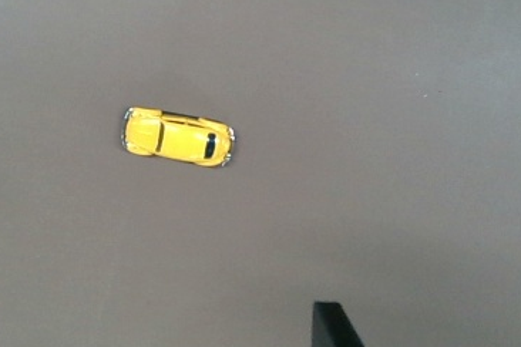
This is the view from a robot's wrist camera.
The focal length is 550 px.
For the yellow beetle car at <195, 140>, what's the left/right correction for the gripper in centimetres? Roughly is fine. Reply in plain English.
2cm to the right to line up with the yellow beetle car at <195, 140>.
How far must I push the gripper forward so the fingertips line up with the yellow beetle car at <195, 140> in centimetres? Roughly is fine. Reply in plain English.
37cm along the approach axis.
